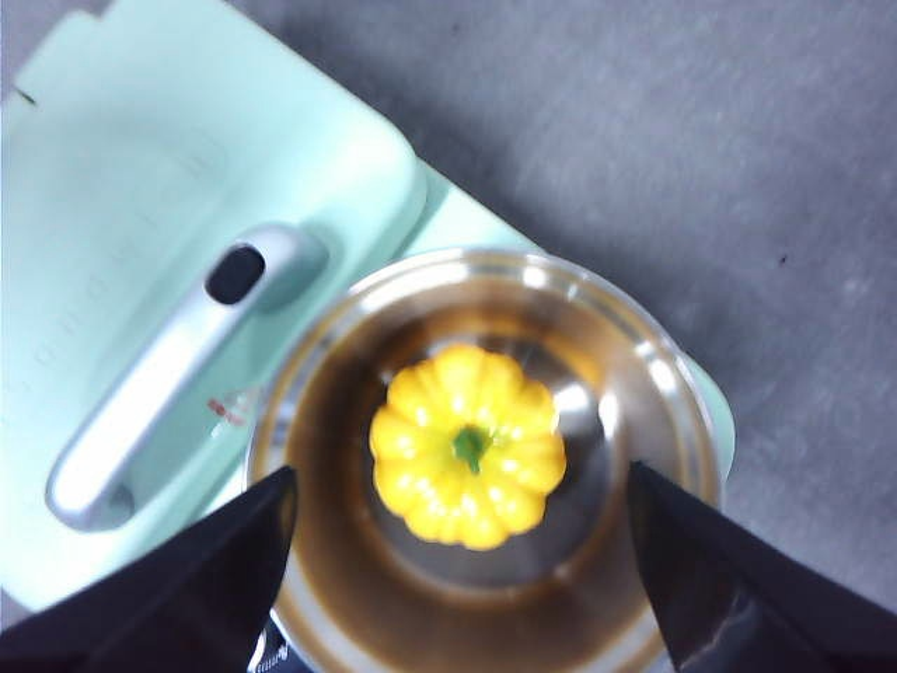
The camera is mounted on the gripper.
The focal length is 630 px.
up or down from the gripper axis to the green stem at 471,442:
down
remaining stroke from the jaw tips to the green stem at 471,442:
4.1 inches
